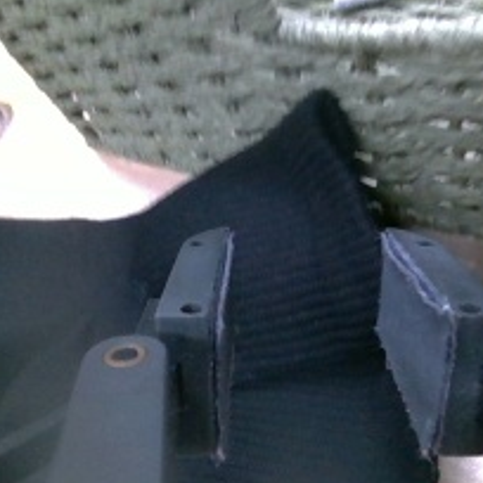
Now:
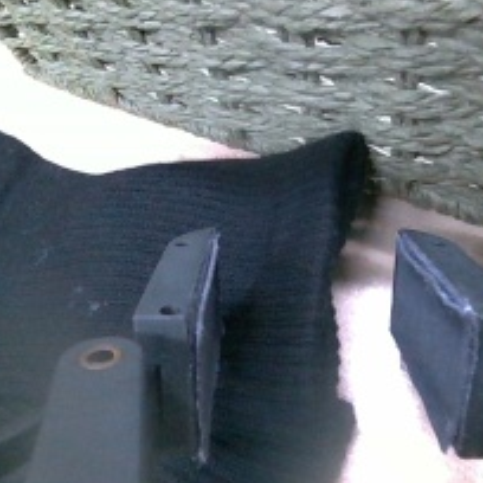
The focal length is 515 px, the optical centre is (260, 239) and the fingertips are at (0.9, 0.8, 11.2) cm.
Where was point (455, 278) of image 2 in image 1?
[436, 276]
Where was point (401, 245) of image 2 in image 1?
[386, 244]
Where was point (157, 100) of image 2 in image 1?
[196, 158]
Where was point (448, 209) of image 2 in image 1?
[428, 223]
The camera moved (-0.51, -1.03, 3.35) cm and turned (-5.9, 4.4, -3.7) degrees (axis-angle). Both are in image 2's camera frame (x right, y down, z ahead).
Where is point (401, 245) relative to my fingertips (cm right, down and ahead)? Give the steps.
Match in image 1: (386, 244)
Lens distortion: small
Corrected for the turn = (386, 244) rotated by (5.9, -4.4, 3.7) degrees = (346, 198)
Shift in x = 346 - 401 = -55 px
Pixels from centre = 346 - 260 = 86 px
Depth = (focal length * move right - pixels from centre * move ahead) / shift = (515 * (-0.51) - 86 * 3.35) / (-55) = (-262.65 - 288.1) / (-55) = -550.75 / (-55) = 10.0 cm
Right of the camera = (x - centre x) * depth / focal length = (401 - 260) * 10.0 / 515 = 2.7 cm
Down from the camera = (y - centre y) * depth / focal length = (245 - 239) * 10.0 / 515 = 0.1 cm
Offset = (right, down, depth) - fingertips = (2.7, 0.1, 10.0) - (0.9, 0.8, 11.2) = (1.8, -0.7, -1.2) cm
Would closing now pinch that exact spot? maybe
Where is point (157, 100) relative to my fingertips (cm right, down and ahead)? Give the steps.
Match in image 1: (196, 158)
Lens distortion: small
Corrected for the turn = (196, 158) rotated by (5.9, -4.4, 3.7) degrees = (161, 96)
Shift in x = 161 - 157 = 4 px, too small to triangulate
Estimated depth ~ 16.6 cm
Right of the camera = (x - centre x) * depth / focal length = (157 - 260) * 16.6 / 515 = -3.3 cm
Down from the camera = (y - centre y) * depth / focal length = (100 - 239) * 16.6 / 515 = -4.5 cm
Offset = (right, down, depth) - fingertips = (-3.3, -4.5, 16.6) - (0.9, 0.8, 11.2) = (-4.2, -5.3, 5.4) cm
Would closing now pinch that exact spot? no
